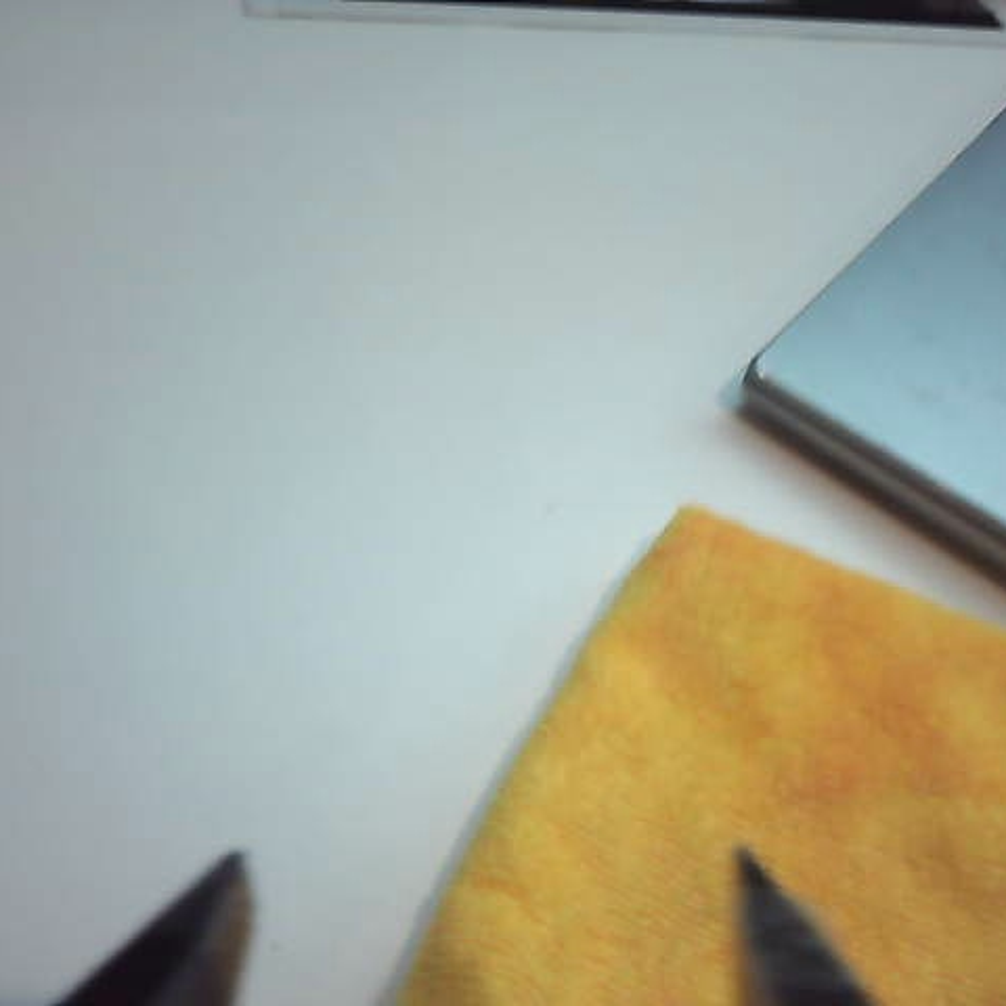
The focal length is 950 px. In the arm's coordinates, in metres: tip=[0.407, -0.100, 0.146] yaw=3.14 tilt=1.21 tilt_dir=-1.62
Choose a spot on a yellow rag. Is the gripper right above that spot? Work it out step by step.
Yellow rag: pixel (990, 812)
Spot straight below the gripper: below the picture
Error right in the picture ≈ 0.115 m
Error up in the picture ≈ 0.056 m
Picture right, in the arm's axes = (cos(yaw), sin(yaw)) = (cos(3.14), sin(3.14)) = (-1.000, 0.002)
Picture up, in the arm's axes = (-sin(yaw), cos(yaw)) = (-0.002, -1.000)
Move = error right × picture right + error up × picture up = 0.115 × (-1.000, 0.002) + 0.056 × (-0.002, -1.000) = (-0.115, -0.056) m
Target = tip + move = (0.407, -0.100) + (-0.115, -0.056) = (0.292, -0.156) m
Distance to move = √((-0.115)² + (-0.056)²) = 0.128 m
Lined up (within 0.02 m)? 0.128 ≥ 0.02, so no
